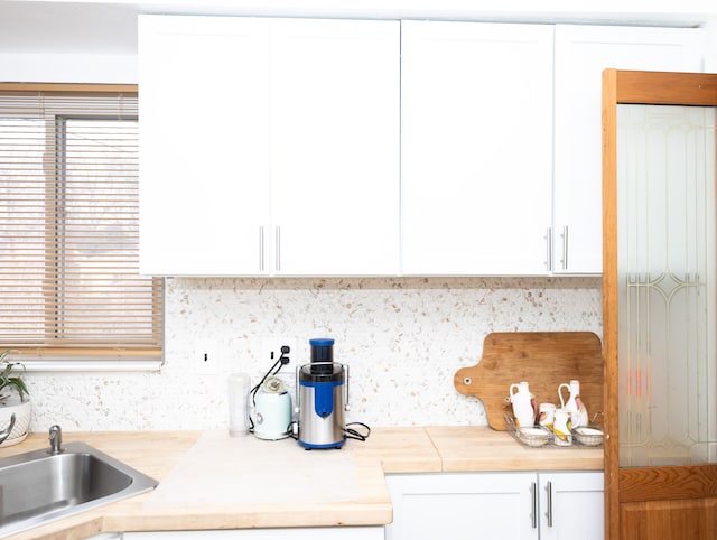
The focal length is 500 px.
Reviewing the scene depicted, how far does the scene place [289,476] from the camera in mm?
1511

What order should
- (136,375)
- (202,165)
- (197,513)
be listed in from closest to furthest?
1. (197,513)
2. (202,165)
3. (136,375)

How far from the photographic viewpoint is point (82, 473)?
1710 millimetres

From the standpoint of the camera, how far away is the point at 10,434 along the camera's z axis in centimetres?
181

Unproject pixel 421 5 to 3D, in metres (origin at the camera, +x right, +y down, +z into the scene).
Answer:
(0.21, -0.89, 1.67)

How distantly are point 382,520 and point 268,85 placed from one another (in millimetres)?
1375

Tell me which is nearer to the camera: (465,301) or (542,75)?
(542,75)

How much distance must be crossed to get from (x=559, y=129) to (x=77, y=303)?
1.94 meters

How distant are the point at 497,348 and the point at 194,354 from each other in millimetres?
1220

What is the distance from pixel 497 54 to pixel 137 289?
165cm

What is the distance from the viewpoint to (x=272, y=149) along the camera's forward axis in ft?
5.48

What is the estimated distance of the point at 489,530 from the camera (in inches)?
65.0

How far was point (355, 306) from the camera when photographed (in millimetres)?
2023

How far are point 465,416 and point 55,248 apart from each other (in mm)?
1784

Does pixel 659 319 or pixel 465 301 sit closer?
pixel 659 319

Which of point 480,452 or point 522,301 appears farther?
point 522,301

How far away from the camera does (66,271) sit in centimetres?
202

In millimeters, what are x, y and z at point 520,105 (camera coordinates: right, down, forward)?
(552, -560, 1705)

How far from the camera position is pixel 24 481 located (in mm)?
1641

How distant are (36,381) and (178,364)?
1.83ft

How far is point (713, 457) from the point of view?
169 centimetres

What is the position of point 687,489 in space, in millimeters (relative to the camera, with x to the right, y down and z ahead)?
(1083, 722, 1647)

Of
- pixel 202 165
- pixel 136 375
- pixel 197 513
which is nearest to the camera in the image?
pixel 197 513
